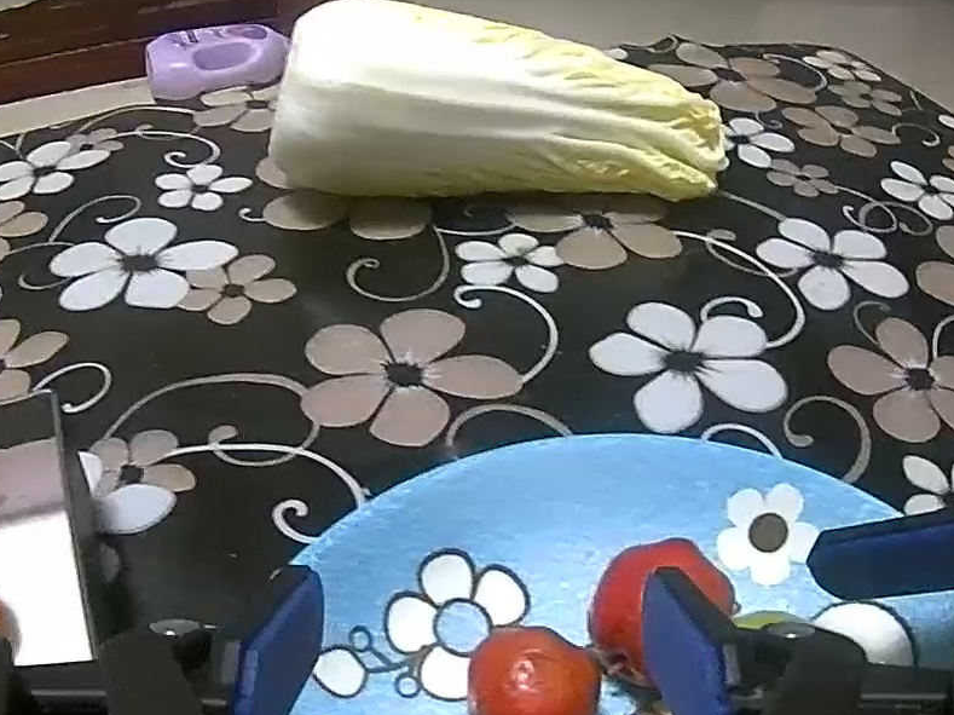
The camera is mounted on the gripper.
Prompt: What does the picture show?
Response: A pale leafy vegetable lies on a dark floral tablecloth behind a blue flowered plate holding red, round produce, with a purple plastic object at the back and gripper parts in front.

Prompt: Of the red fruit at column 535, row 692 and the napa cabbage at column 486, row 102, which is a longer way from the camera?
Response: the napa cabbage

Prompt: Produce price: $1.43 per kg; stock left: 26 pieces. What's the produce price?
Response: The produce price is $1.43 per kg.

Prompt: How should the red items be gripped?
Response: Gently, to avoid bruising them.

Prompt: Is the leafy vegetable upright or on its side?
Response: Lying on its side.

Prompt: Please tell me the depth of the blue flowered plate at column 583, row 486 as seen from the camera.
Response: 23.9 centimeters

